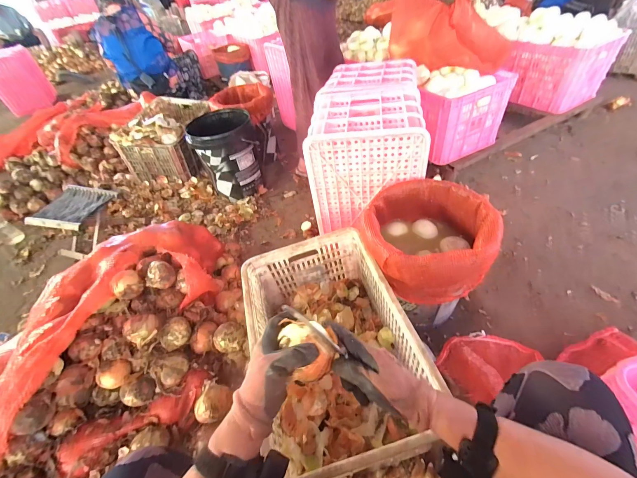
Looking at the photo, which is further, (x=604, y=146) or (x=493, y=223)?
(x=604, y=146)

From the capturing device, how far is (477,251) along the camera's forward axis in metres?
0.62

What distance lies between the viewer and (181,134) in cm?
140.3

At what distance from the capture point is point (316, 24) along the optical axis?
1073mm

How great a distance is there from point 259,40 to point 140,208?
151.7 cm

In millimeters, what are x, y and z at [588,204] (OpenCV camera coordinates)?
(1164, -150, 1212)

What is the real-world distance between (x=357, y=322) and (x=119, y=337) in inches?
25.41

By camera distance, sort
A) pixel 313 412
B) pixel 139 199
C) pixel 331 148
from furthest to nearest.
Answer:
pixel 139 199 > pixel 331 148 > pixel 313 412

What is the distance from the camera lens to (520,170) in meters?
1.39

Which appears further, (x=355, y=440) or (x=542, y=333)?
(x=542, y=333)

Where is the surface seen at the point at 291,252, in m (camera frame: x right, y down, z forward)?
(-0.078, 0.039, 0.821)

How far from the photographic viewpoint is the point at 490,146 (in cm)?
135.1

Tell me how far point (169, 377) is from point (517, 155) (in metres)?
1.78

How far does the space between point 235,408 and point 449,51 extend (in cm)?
136.2

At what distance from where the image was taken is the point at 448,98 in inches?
42.14

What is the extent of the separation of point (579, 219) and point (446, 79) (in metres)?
0.80

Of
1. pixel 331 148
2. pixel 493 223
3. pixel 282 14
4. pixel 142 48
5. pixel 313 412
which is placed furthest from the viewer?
pixel 142 48

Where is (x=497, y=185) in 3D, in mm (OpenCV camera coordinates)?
(858, -258, 1350)

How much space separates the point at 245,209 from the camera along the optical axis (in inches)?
53.88

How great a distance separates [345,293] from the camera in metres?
0.95

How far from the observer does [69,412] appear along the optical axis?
658 mm

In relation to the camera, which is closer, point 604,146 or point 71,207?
point 71,207

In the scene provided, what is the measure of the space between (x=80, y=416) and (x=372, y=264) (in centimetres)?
79.5
